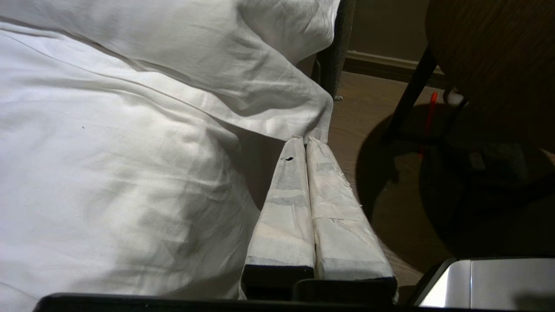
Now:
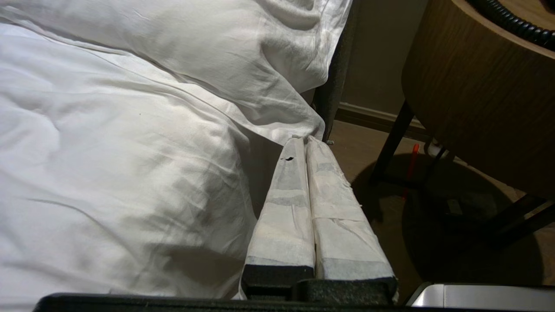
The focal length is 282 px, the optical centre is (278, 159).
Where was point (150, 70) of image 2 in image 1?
[93, 59]
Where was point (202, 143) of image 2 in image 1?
[172, 156]
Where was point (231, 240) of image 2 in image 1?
[229, 254]
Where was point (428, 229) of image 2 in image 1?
[448, 187]
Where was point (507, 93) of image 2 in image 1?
out of view
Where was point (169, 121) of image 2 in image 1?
[125, 132]
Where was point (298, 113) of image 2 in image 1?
[297, 95]
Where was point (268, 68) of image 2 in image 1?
[252, 41]
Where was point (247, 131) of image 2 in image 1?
[233, 127]
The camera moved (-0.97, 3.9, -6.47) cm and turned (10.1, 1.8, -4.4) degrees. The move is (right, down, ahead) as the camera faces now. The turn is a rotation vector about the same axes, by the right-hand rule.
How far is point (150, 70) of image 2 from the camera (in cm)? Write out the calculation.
Same point in image 1: (93, 59)
Lens distortion: small
Without the rotation = (93, 59) rotated by (-10.1, -1.8, 4.4) degrees = (96, 97)
Disparity in x = 96 - 150 = -54 px
Pixels from centre = 96 - 278 = -182 px
Depth = (focal length * move right - pixels from centre * move ahead) / disparity = (282 * (-0.97) - (-182) * (-6.47)) / (-54) = (-273.54 - 1177.54) / (-54) = -1451.08 / (-54) = 26.9 cm
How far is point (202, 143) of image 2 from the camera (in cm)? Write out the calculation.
Same point in image 1: (172, 156)
Lens distortion: small
Without the rotation = (172, 156) rotated by (-10.1, -1.8, 4.4) degrees = (159, 198)
Disparity in y = 198 - 143 = 55 px
Pixels from centre = 198 - 159 = 39 px
Depth = (focal length * move down - pixels from centre * move ahead) / disparity = (282 * 3.9 - 39 * (-6.47)) / 55 = (1099.8 - (-252.33)) / 55 = 1352.13 / 55 = 24.6 cm
